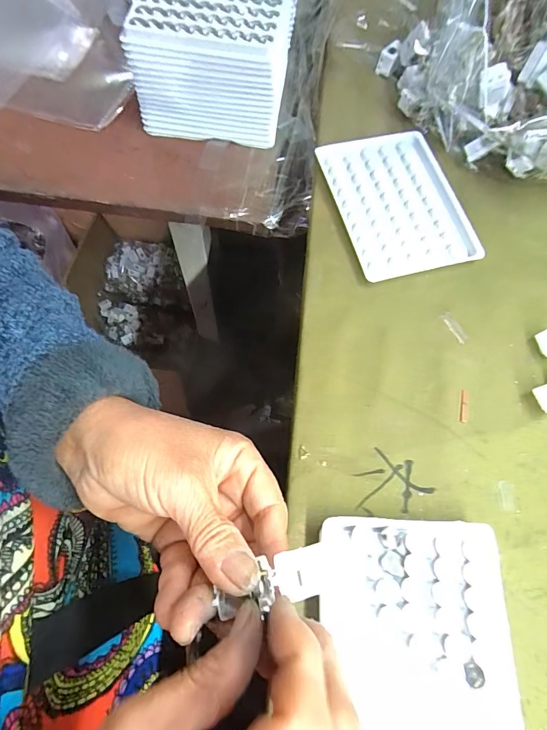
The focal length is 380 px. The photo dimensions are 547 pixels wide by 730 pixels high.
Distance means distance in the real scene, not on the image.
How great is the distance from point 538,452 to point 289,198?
0.922 ft

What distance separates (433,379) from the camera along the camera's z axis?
25.6 cm

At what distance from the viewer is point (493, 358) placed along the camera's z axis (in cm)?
26.5

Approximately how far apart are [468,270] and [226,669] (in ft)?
0.929

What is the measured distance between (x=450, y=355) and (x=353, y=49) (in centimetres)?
31.4

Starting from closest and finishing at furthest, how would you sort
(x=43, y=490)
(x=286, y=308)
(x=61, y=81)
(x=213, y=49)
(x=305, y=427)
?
1. (x=43, y=490)
2. (x=305, y=427)
3. (x=213, y=49)
4. (x=61, y=81)
5. (x=286, y=308)

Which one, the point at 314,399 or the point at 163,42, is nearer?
the point at 314,399

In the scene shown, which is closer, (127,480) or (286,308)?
(127,480)

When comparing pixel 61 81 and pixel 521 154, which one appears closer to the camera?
pixel 521 154

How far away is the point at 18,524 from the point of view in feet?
0.716

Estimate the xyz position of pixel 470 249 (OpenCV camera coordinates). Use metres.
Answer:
(0.147, -0.086, 0.287)

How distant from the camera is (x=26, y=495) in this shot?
8.98 inches

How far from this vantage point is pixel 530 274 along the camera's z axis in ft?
0.955

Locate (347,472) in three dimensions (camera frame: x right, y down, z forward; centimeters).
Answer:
(4.5, 6.5, 23.4)

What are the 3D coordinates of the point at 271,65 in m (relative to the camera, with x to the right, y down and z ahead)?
(-0.002, -0.243, 0.312)

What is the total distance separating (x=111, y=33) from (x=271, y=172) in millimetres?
245

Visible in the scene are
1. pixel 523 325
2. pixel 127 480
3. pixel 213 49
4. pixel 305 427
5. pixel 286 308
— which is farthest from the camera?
pixel 286 308

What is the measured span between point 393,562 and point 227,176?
346 mm

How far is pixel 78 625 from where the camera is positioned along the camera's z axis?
0.799 feet

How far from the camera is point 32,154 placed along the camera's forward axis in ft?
1.190

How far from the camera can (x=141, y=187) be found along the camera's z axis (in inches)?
14.06

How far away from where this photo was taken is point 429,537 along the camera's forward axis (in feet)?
0.694

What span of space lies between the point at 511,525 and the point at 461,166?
27.8 cm
